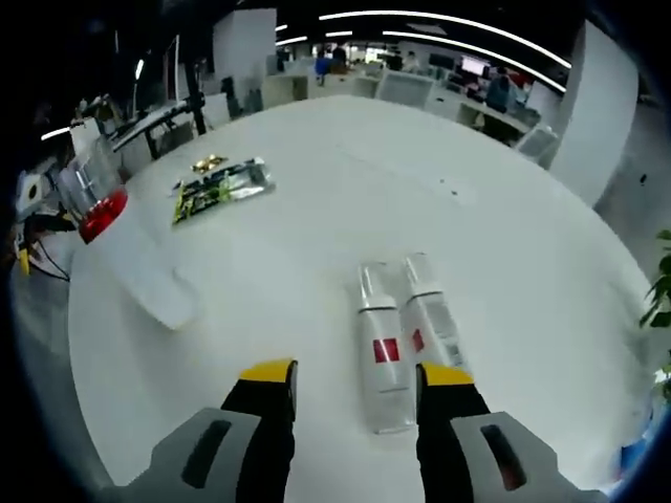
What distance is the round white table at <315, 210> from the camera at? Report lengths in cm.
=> Depth: 25.2 centimetres.
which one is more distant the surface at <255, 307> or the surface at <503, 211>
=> The surface at <503, 211> is the more distant one.
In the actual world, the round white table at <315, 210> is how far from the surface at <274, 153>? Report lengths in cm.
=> Somewhere around 20.0 centimetres.
